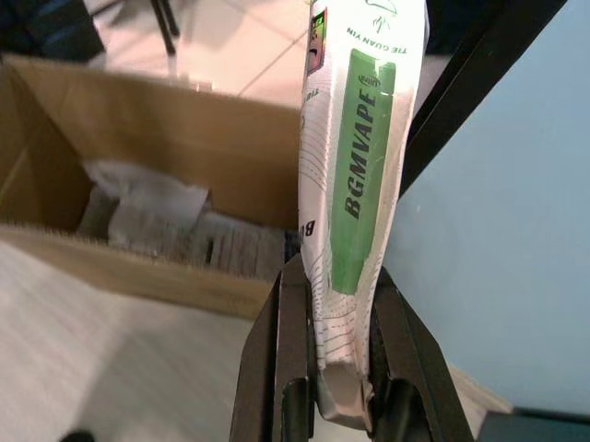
**Question:** wondering how long the green label near [371, 75] is
**Answer:** 0.046 metres

**Question:** need distance the green label near [371, 75] to the cardboard box near [66, 114]
**Answer:** 0.539 metres

